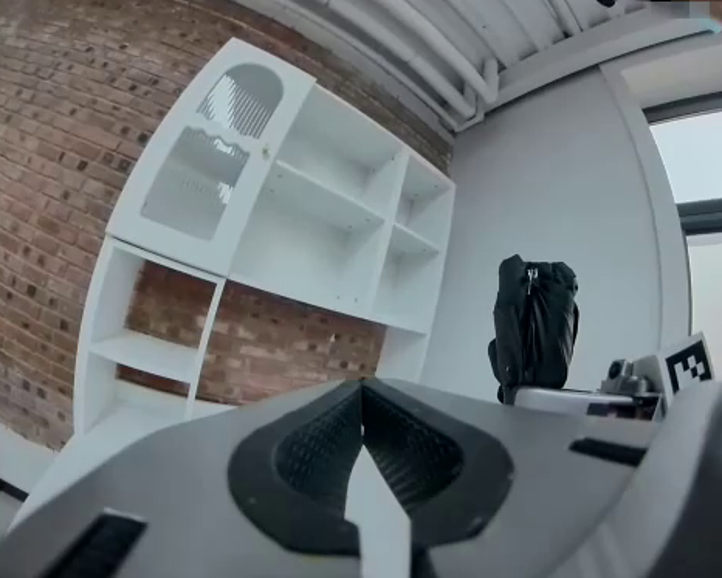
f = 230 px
When the point at 299,144 and the point at 237,81 are compared by distance to the camera, the closer is the point at 237,81.
In this image, the depth of the point at 377,58 is roughly 87.3 cm.
A string stretched from the point at 296,262 to the point at 425,363 would measure 85.2 cm.
Measured point to point, the point at 408,273 and the point at 402,333 are 26.0 cm apart.
The camera sees the point at 402,333 at a depth of 96.6 cm.
